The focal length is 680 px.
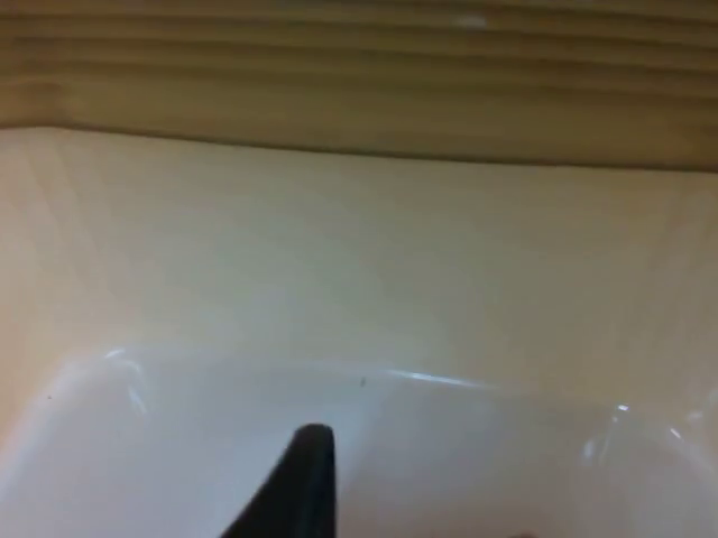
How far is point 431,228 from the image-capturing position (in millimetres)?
276

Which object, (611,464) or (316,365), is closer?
(611,464)

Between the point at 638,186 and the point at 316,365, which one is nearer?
the point at 638,186

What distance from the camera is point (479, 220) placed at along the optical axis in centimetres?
27.0

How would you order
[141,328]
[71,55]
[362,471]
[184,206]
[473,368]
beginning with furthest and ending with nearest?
[141,328] → [473,368] → [362,471] → [184,206] → [71,55]

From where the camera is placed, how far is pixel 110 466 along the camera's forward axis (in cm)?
31.8

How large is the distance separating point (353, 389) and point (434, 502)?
2.89 inches

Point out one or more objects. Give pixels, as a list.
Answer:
- ribbed lid [359, 67]

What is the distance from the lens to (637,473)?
0.308 m

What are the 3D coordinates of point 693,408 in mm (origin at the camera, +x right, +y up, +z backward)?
(160, -57, -329)

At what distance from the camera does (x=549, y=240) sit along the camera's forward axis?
0.272 meters

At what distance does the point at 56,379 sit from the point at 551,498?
0.805ft

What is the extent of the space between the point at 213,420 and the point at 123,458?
43mm

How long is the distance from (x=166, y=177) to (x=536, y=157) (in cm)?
14.4

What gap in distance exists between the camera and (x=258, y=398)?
34.2 centimetres

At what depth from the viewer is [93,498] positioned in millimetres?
307

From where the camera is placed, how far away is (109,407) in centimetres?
34.0

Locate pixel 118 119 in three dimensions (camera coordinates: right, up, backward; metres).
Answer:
(-0.088, 0.062, -0.254)
